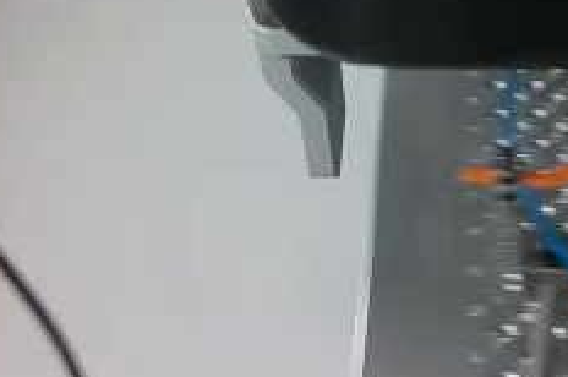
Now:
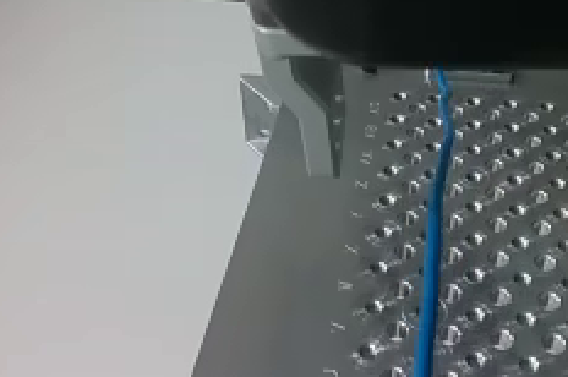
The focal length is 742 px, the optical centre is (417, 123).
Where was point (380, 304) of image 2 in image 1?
[499, 113]
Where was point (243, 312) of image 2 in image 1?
[399, 125]
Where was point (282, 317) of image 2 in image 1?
[428, 126]
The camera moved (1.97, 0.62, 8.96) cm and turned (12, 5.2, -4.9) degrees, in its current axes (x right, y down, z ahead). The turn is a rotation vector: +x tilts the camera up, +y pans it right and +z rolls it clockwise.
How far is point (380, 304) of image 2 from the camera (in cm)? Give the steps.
Same point in image 1: (499, 113)
Lens distortion: small
Without the rotation = (499, 113) rotated by (-12, -5.2, 4.9) degrees = (426, 274)
Disparity in x = 426 − 380 = 46 px
Pixels from centre = 426 − 417 = 9 px
Depth = (focal length × move right − pixels from centre × move ahead) / disparity = (742 × 1.97 − 9 × 8.96) / 46 = (1461.74 − 80.64) / 46 = 1381.1 / 46 = 30.0 cm
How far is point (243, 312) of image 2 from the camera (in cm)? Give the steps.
Same point in image 1: (399, 125)
Lens distortion: small
Without the rotation = (399, 125) rotated by (-12, -5.2, 4.9) degrees = (323, 279)
Disparity in x = 323 − 243 = 80 px
Pixels from centre = 323 − 417 = -94 px
Depth = (focal length × move right − pixels from centre × move ahead) / disparity = (742 × 1.97 − (-94) × 8.96) / 80 = (1461.74 − (-842.24)) / 80 = 2303.98 / 80 = 28.8 cm
